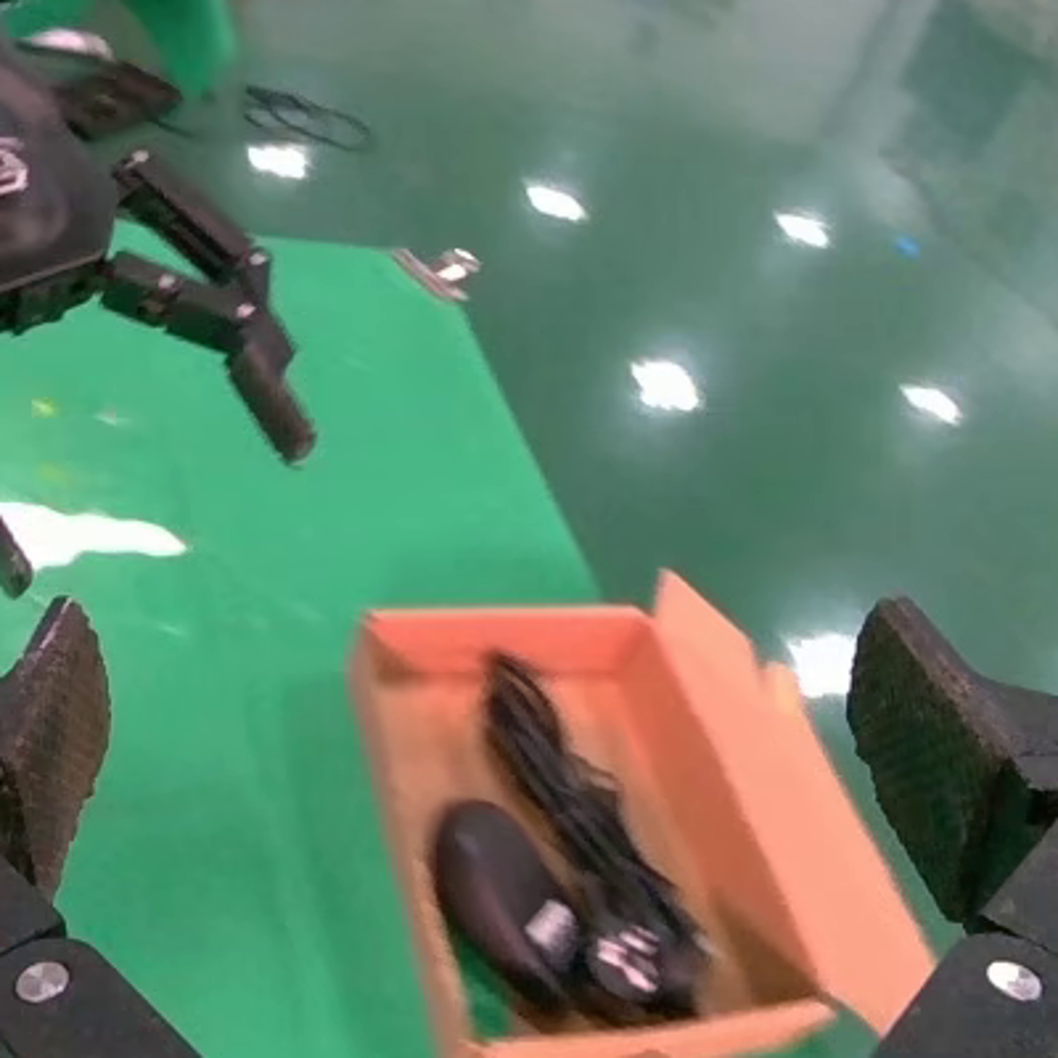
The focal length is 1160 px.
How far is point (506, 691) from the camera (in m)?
0.640
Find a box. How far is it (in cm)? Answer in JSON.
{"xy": [683, 718], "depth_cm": 64.9}
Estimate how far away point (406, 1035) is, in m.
0.524
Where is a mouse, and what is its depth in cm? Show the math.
Location: (503, 900)
Opposite edges: (444, 814), (571, 1000)
Span in the image = sqrt((571 - 444)^2 + (1000 - 814)^2) = 225 px
True span ≈ 10.3 cm
Depth = focal length * true span / span in the image = 1160 * 10.3 / 225 = 53.1 cm
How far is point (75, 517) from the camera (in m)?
0.687
